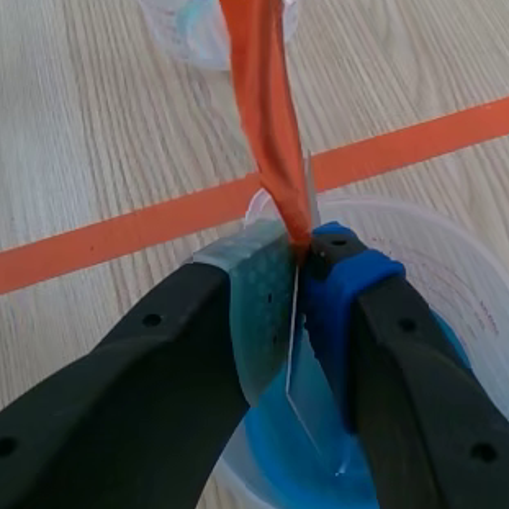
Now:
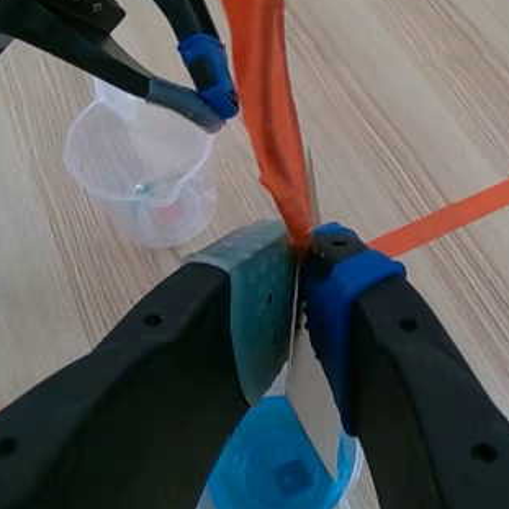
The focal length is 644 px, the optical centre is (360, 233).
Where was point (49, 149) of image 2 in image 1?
out of view
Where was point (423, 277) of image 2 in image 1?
out of view
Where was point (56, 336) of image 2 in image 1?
[50, 175]
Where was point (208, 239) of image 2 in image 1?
hidden
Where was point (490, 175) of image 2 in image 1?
out of view
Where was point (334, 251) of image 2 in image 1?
on the gripper
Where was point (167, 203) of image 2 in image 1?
out of view
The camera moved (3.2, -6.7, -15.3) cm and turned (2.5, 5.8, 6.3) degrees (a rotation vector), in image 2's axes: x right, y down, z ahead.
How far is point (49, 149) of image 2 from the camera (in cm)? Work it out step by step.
Same point in image 1: out of view, so can't triangulate
Estimated depth ≈ 50.7 cm
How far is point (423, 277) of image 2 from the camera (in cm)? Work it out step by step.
Same point in image 1: out of view, so can't triangulate
Estimated depth ≈ 46.2 cm
